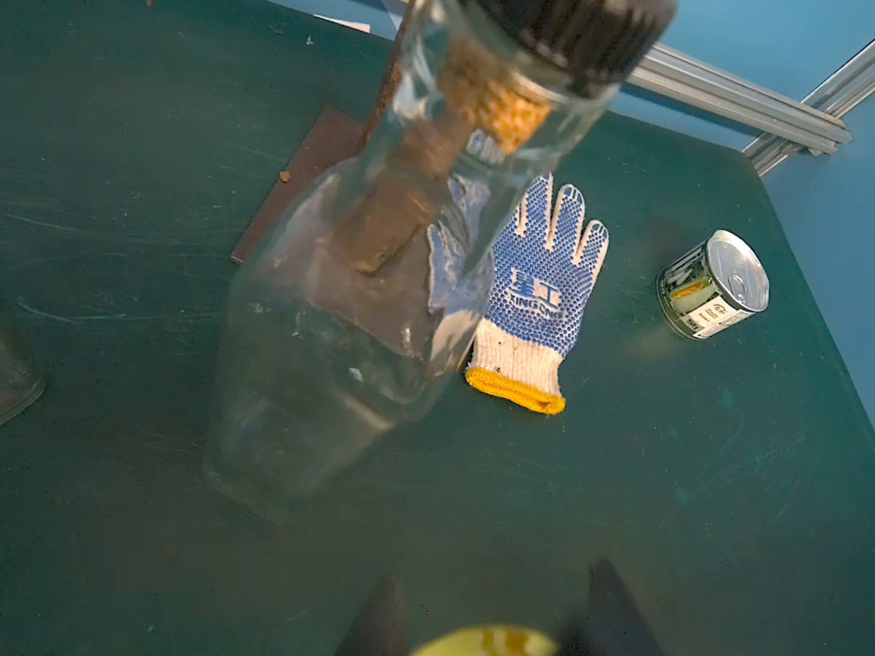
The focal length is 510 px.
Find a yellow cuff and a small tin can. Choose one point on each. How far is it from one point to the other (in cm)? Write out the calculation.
Yellow cuff: pixel (485, 380), depth ≈ 32.8 cm
Small tin can: pixel (712, 286), depth ≈ 41.7 cm
Difference in the image plane ≈ 19.4 cm
Depth difference = 41.7 − 32.8 = 8.9 cm
Distance = √(difference in the image plane² + depth difference²) = √(19.4² + 8.9²) = 21.3 cm
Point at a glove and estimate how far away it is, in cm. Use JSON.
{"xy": [551, 251], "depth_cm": 40.3}
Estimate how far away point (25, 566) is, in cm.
20.2
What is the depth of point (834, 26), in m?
0.54
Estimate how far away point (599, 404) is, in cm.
37.8
